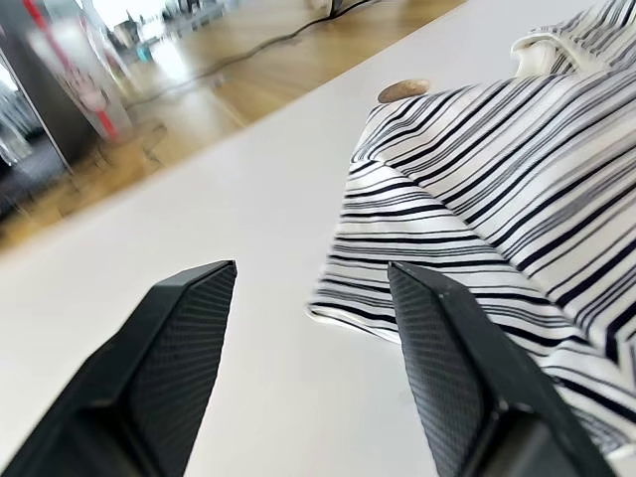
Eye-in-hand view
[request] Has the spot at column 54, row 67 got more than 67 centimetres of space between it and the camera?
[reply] No.
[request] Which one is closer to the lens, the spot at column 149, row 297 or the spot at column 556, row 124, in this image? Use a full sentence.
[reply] Between the spot at column 149, row 297 and the spot at column 556, row 124, the one closer to the camera is the spot at column 149, row 297.
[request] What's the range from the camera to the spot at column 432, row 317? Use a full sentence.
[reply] In camera coordinates, the spot at column 432, row 317 has a depth of 6.9 centimetres.
